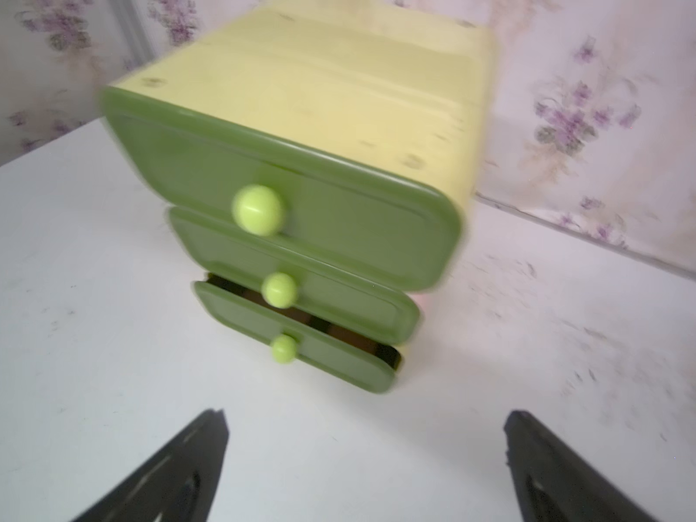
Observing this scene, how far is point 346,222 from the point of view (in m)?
0.15

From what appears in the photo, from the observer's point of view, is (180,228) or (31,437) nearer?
(180,228)

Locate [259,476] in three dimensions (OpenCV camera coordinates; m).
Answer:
(-0.072, 0.166, 0.245)

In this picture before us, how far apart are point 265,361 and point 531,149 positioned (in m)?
0.45

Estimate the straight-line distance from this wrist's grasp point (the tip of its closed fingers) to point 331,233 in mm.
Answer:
96

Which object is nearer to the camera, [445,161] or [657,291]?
[445,161]

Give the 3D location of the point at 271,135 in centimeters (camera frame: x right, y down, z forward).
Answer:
(-3.6, -5.5, 13.9)

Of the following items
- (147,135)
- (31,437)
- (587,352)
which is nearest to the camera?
(147,135)

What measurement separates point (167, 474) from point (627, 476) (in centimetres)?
37.1

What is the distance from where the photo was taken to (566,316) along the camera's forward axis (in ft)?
1.14

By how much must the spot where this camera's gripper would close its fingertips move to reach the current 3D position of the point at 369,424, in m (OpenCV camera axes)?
(0.017, 0.091, 0.175)

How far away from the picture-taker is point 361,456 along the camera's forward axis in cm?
25.6

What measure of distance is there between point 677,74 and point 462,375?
15.90 inches

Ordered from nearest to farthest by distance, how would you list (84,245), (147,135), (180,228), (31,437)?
1. (147,135)
2. (180,228)
3. (31,437)
4. (84,245)

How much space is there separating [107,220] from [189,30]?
1.212 ft

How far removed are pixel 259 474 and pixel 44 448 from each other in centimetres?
17.9

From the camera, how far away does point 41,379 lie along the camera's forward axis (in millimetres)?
281

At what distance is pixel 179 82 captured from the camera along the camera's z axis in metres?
0.16

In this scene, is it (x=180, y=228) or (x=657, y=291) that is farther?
(x=657, y=291)

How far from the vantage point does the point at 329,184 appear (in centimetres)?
14.1

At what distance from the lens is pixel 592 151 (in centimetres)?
39.4

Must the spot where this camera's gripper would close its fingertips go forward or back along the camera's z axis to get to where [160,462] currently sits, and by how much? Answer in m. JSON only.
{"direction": "back", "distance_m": 0.021}

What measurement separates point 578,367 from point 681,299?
0.21 m

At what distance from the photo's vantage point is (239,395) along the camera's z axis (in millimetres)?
280

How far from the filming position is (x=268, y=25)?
0.22 m

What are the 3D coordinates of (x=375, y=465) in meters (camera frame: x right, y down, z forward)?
(0.024, 0.165, 0.252)

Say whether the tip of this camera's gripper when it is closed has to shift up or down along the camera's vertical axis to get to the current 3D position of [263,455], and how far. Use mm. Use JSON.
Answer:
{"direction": "down", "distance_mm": 105}
